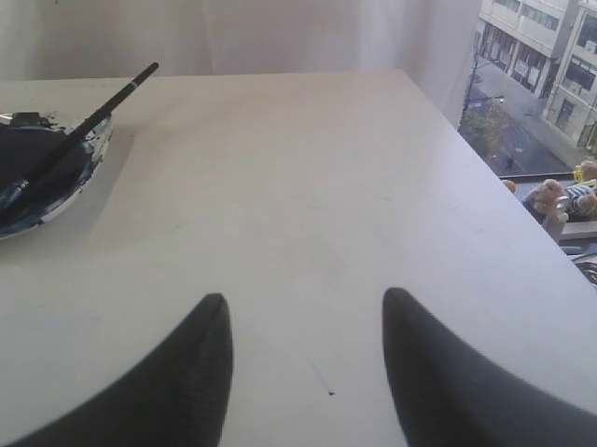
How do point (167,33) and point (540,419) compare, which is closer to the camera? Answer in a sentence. Pretty sure it's point (540,419).
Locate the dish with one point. (56,196)
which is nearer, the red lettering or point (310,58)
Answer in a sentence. I don't see the red lettering anywhere in the frame.
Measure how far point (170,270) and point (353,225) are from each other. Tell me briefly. 0.158 metres
